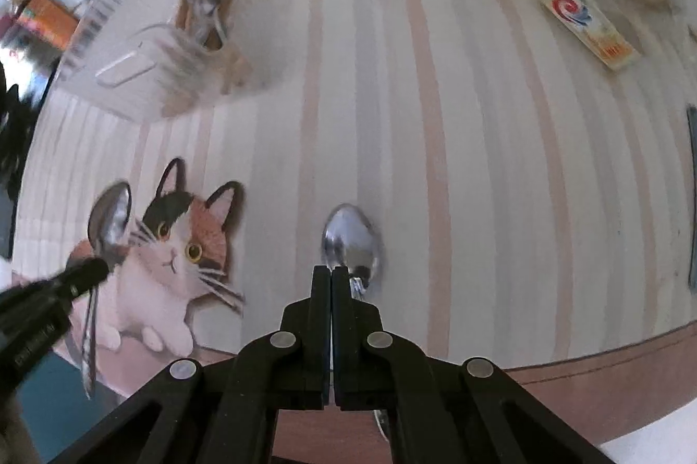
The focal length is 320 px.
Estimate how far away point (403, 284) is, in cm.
18.7
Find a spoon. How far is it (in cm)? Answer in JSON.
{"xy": [351, 244], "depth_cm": 19.5}
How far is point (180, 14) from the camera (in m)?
0.296
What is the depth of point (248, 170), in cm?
23.4
